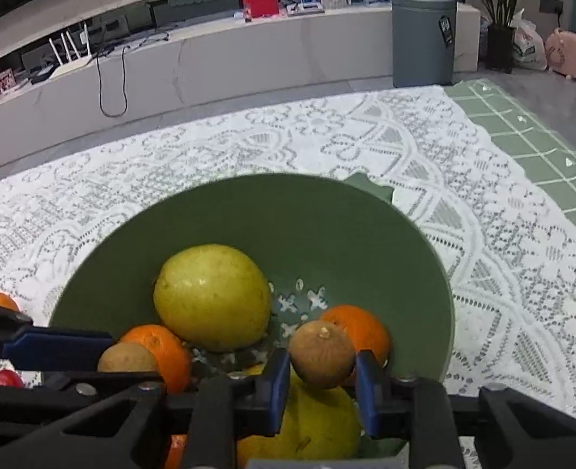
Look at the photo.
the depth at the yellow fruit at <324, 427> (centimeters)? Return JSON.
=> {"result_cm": 15.5}
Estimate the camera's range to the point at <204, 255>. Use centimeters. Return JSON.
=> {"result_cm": 23.2}
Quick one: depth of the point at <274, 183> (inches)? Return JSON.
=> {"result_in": 9.9}
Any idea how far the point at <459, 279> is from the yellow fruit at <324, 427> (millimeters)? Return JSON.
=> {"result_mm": 165}
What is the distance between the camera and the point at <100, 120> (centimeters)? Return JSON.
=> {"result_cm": 164.3}
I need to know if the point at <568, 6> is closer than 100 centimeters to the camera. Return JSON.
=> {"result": false}
